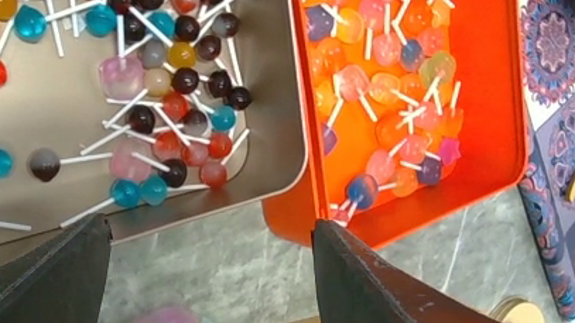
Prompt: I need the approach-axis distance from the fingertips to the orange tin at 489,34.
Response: 23.1 centimeters.

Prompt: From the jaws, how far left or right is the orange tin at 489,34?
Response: Right by 18.0 centimeters.

